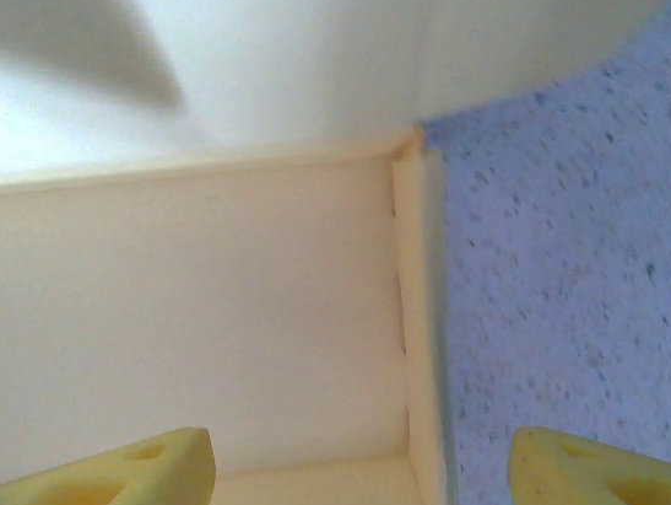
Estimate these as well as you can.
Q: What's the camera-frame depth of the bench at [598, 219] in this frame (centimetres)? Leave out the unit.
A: 15.9
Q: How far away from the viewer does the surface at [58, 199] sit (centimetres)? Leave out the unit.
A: 14.4
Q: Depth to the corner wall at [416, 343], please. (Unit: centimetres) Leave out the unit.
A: 15.7
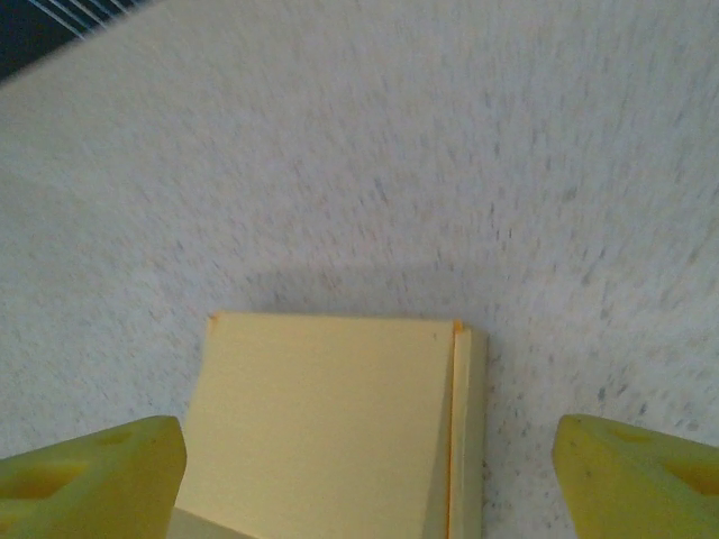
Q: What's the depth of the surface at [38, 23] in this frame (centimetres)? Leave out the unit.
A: 46.8
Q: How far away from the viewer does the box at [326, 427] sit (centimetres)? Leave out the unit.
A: 19.5
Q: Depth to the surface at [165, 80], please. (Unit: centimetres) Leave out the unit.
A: 39.6
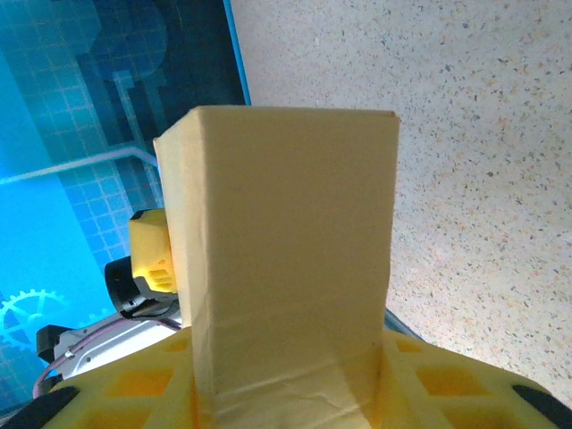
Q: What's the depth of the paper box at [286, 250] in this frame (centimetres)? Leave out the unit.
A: 6.7
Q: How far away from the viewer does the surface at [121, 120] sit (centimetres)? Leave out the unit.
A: 71.6
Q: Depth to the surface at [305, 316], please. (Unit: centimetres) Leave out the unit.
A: 7.1
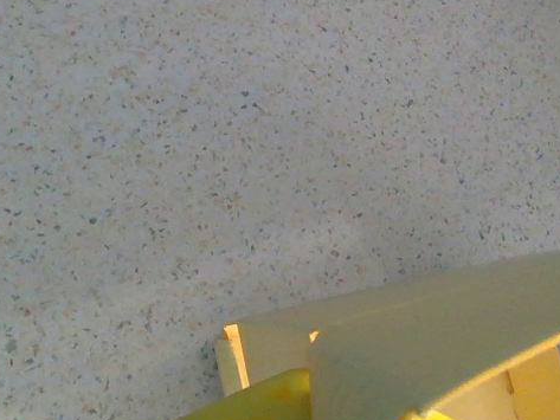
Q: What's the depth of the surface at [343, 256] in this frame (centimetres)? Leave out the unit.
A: 24.8
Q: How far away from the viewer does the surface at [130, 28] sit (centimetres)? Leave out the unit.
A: 26.8
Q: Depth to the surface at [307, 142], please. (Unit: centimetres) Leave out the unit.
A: 26.9
